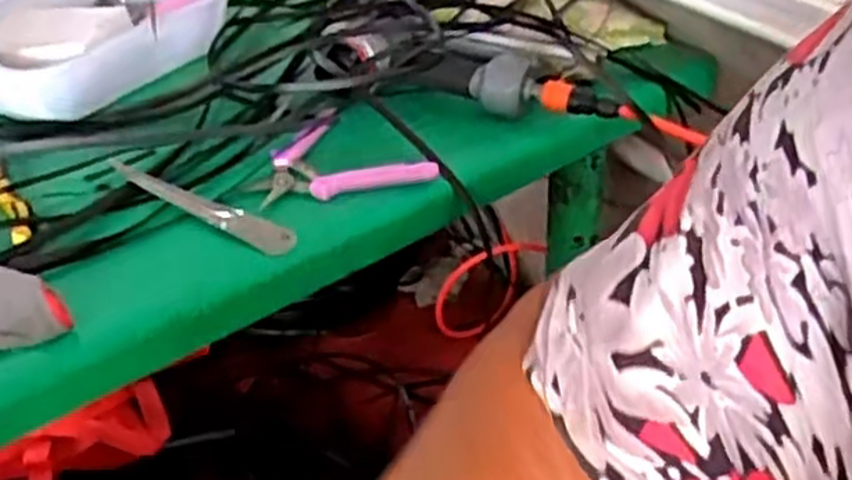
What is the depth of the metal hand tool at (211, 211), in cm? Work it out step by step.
Edges: (111, 166), (295, 246)
Physical size parallel to the image plane ~ 15.0 cm
Size in the image = sqrt((295 - 111)**2 + (246 - 166)**2) = 201 px
Focal length ~ 890 px
Depth = focal length * physical size / size in the image = 890 * 15.0 / 201 = 66.4 cm
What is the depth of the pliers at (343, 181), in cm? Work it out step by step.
Edges: (261, 203), (439, 168)
Physical size parallel to the image plane ~ 14.3 cm
Size in the image = sqrt((439 - 261)**2 + (203 - 168)**2) = 181 px
Depth = focal length * physical size / size in the image = 890 * 14.3 / 181 = 70.3 cm
